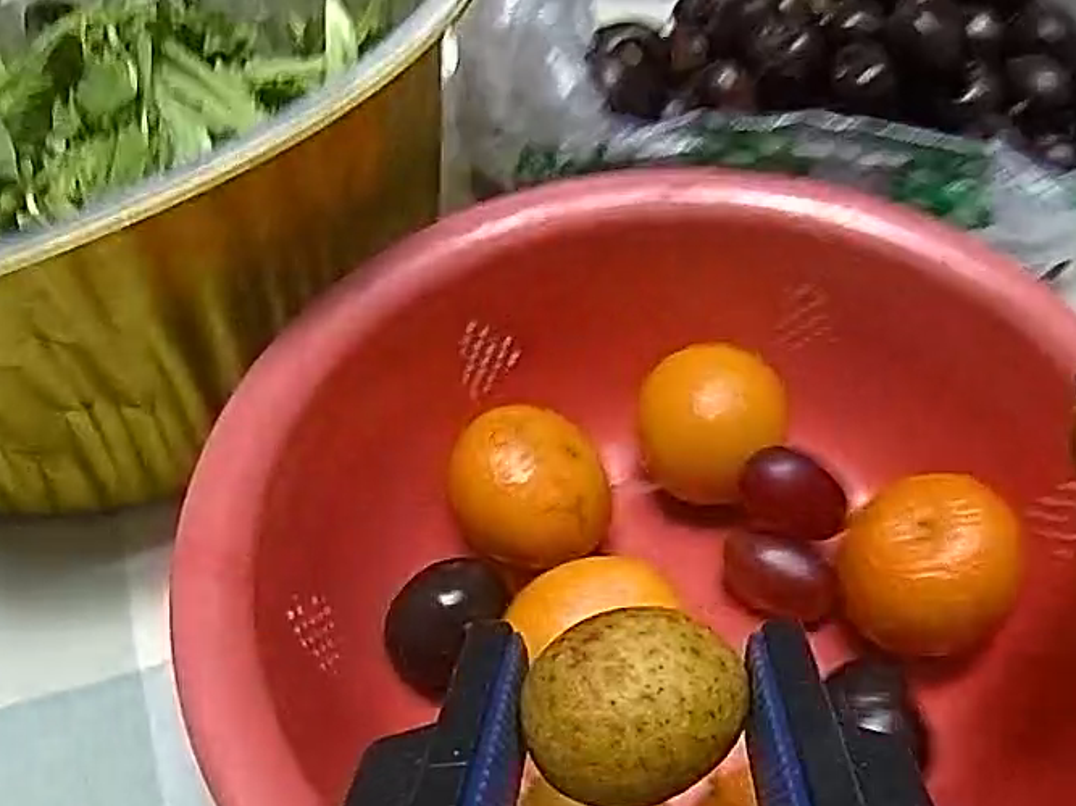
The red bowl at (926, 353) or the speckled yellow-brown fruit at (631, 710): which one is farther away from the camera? The red bowl
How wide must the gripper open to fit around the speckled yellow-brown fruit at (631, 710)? Approximately 2.6 cm
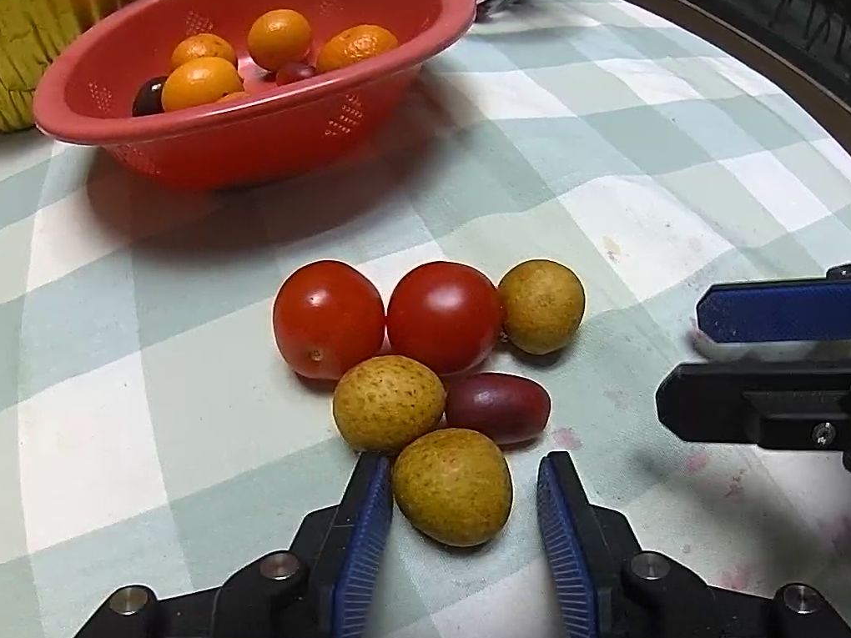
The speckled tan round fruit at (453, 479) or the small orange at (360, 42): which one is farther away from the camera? The small orange
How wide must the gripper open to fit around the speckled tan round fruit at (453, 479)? Approximately 2.7 cm
